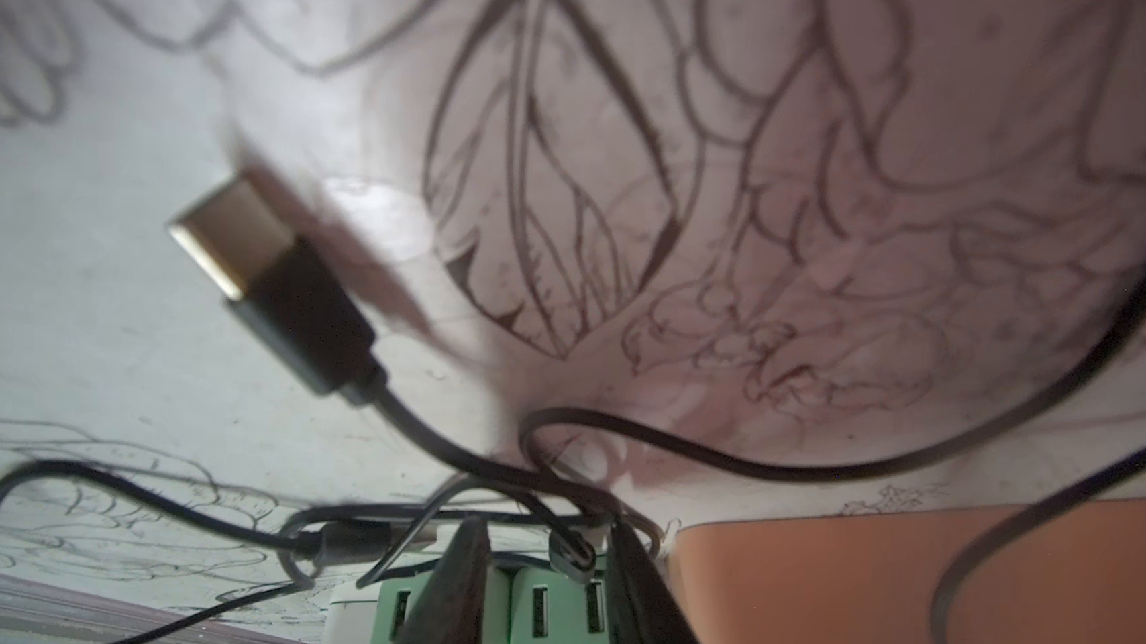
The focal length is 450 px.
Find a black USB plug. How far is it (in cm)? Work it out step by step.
Location: (286, 296)
Edges: (207, 197), (368, 400)
Span in pixels = √((368 − 207)² + (400 − 197)²) = 259 px
True span ≈ 3.0 cm
Distance from the camera = focal length × true span ÷ span in pixels = 450 × 3.0 ÷ 259 = 5.2 cm
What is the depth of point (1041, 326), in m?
0.065
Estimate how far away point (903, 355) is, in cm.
7.0
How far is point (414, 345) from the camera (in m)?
0.066
